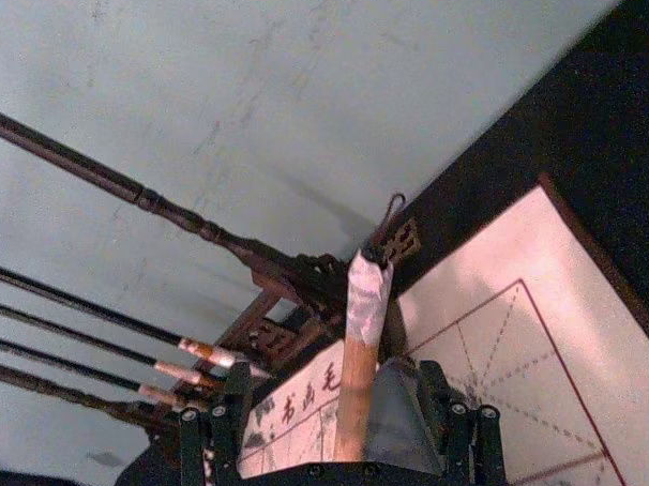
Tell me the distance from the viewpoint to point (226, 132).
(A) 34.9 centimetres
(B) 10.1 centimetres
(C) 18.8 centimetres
(A)
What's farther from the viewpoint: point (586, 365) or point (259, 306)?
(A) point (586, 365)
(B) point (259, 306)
(B)
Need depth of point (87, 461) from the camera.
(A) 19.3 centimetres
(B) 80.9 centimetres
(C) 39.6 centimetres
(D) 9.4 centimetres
(B)
